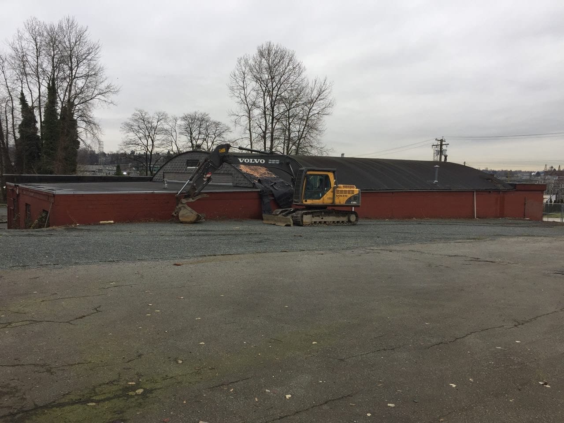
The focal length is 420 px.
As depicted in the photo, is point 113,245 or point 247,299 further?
point 113,245

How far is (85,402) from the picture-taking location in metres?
3.64

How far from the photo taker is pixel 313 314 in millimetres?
6289

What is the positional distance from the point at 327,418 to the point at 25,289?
5774mm

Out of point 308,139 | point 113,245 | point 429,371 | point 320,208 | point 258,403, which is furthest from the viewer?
point 308,139

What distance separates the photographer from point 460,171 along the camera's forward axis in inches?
1527

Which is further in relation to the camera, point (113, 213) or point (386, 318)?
point (113, 213)

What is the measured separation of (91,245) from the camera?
11367 millimetres

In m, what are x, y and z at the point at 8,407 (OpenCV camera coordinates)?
(-2.26, 1.62, 3.49)

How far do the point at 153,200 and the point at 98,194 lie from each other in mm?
2472

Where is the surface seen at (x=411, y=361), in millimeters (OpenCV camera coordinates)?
(1446, 1667, 4711)

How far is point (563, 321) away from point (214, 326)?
5.13m

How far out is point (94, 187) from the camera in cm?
2464

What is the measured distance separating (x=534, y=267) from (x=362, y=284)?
5416 mm

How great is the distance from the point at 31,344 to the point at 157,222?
1540 centimetres

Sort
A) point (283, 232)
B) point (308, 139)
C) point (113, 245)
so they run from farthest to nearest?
point (308, 139) > point (283, 232) > point (113, 245)

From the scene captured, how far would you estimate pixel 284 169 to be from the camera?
69.8ft

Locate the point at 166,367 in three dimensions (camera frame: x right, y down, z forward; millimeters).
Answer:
(-1196, 1616, 4371)

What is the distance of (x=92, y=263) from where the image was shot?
9.16 meters

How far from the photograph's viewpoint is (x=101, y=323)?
5.58 meters

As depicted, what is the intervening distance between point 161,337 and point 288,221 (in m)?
14.4

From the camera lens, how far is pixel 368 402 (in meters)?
3.79

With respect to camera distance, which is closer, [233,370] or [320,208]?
[233,370]
